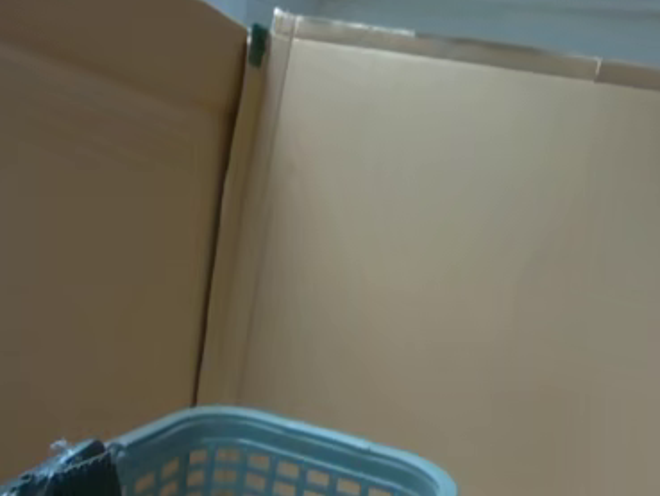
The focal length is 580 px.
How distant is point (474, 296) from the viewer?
0.850m

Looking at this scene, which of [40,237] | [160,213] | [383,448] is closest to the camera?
[383,448]

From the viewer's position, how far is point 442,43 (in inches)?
34.18

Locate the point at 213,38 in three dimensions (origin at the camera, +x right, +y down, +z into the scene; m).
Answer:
(-0.159, -0.294, 0.857)

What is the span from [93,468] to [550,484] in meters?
0.860

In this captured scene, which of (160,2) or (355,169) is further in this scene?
(355,169)

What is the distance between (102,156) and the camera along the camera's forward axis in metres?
0.720

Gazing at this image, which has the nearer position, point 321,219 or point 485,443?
point 485,443

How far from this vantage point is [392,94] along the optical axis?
896 mm

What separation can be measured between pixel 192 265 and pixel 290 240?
0.158 m

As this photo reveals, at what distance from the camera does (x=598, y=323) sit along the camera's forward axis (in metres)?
0.781

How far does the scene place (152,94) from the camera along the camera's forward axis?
0.775m

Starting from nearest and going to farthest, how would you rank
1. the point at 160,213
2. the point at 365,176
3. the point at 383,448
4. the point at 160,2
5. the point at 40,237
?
the point at 383,448
the point at 40,237
the point at 160,2
the point at 160,213
the point at 365,176

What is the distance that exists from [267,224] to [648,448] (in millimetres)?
673

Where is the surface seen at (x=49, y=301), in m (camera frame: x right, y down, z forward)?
(-0.303, 0.060, 0.687)

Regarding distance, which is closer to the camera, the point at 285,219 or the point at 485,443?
the point at 485,443

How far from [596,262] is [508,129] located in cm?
23.2

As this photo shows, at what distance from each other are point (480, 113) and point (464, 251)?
20.7 centimetres

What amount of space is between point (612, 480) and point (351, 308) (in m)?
0.465

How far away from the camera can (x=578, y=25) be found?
216.1 centimetres

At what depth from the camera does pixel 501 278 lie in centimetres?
83.4

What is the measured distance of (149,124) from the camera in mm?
778

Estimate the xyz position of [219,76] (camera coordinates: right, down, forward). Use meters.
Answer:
(-0.156, -0.249, 0.883)
